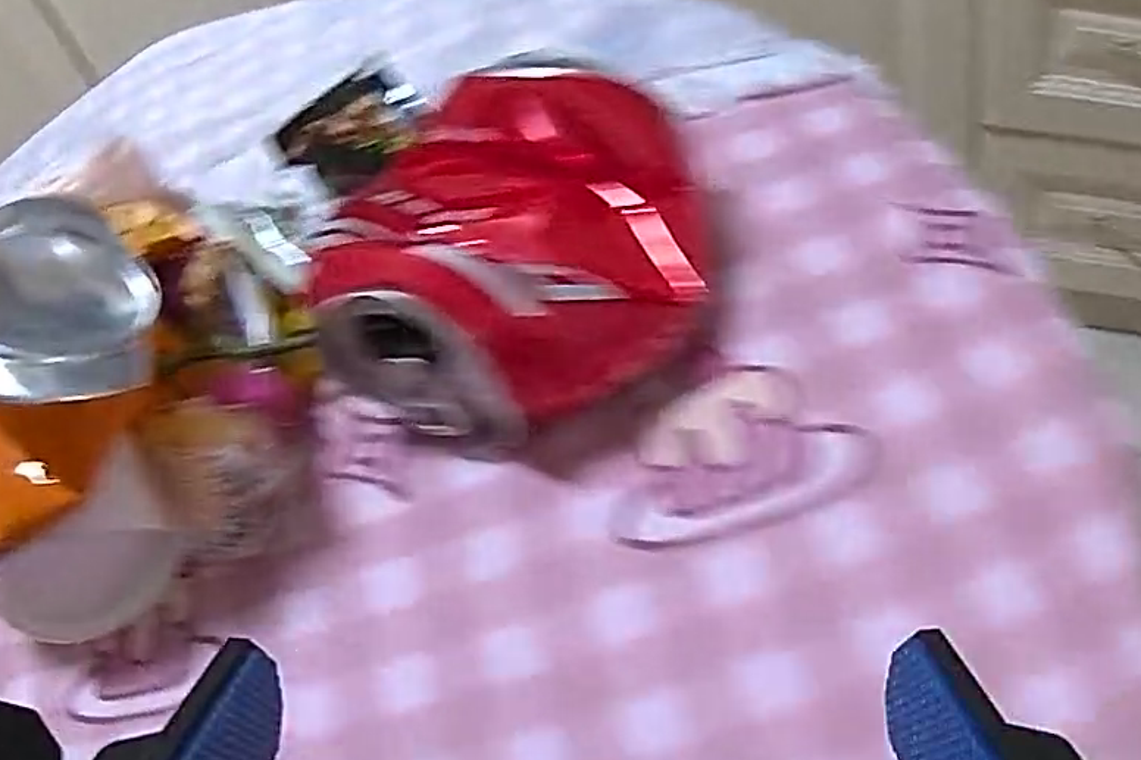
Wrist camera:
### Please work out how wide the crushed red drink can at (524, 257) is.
0.094 meters

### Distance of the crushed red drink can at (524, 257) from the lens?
0.189 meters

